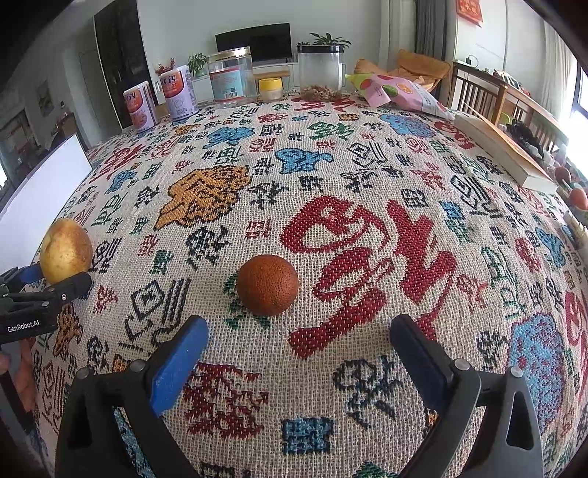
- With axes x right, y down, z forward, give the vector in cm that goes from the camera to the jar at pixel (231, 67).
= (-12.3, -34.7, 30.3)
